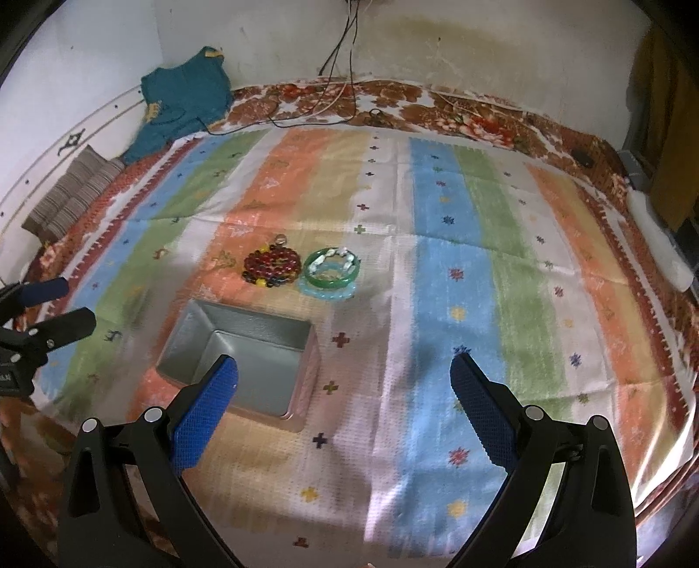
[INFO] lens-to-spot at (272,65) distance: 771 mm
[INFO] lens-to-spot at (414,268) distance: 350 mm
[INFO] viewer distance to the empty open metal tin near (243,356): 275 mm
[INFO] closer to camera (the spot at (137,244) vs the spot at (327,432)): the spot at (327,432)
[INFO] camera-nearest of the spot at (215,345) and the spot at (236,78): the spot at (215,345)
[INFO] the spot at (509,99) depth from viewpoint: 691 mm
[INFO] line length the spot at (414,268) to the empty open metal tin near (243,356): 241 mm
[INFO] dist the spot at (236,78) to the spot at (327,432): 1265 mm
